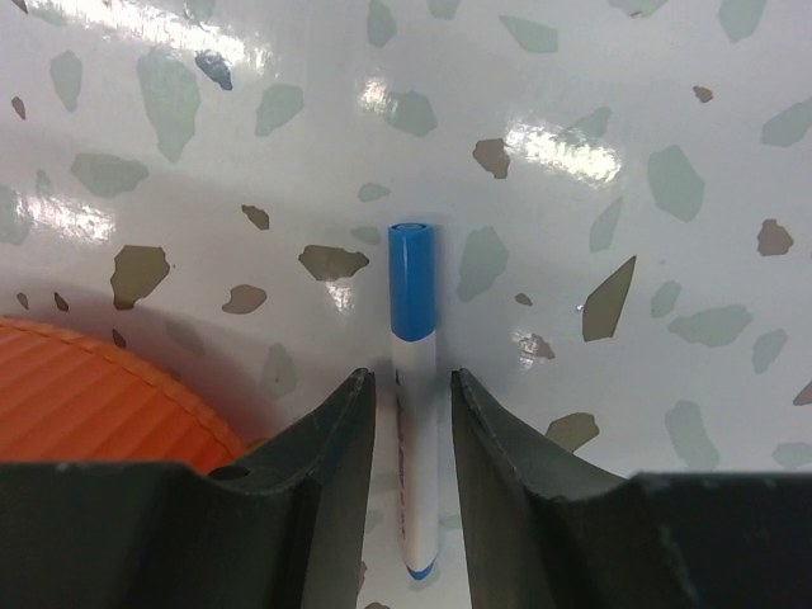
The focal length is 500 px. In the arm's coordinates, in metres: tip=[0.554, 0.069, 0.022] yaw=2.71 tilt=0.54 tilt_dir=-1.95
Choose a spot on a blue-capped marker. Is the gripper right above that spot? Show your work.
Blue-capped marker: pixel (412, 319)
Where the gripper would land: (411, 372)
Offset right in the image ≈ 0.001 m
Offset up in the image ≈ 0.019 m
Image right, in the arm's axes = (cos(yaw), sin(yaw)) = (cos(2.71), sin(2.71)) = (-0.908, 0.418)
Image up, in the arm's axes = (-sin(yaw), cos(yaw)) = (-0.418, -0.908)
Move = offset right × image right + offset up × image up = 0.001 × (-0.908, 0.418) + 0.019 × (-0.418, -0.908) = (-0.009, -0.017) m
Goal = tip + move = (0.554, 0.069) + (-0.009, -0.017) = (0.545, 0.052) m
Distance to move = √((-0.009)² + (-0.017)²) = 0.019 m
Lined up (within 0.02 m)? 0.019 < 0.02, so yes
